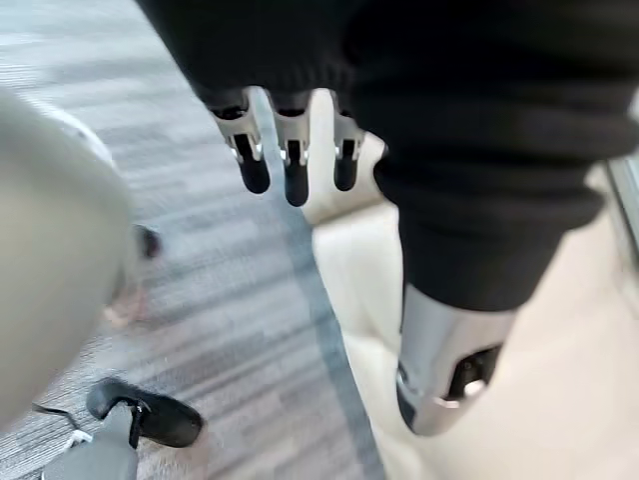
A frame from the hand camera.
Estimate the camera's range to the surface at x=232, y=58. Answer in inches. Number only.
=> 2.7
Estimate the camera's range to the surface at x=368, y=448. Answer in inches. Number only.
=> 27.0
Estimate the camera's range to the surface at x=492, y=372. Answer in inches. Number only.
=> 2.9
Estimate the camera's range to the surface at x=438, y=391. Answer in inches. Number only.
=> 3.0
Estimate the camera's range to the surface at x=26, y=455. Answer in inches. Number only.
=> 18.2
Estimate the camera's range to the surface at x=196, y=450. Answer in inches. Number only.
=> 22.0
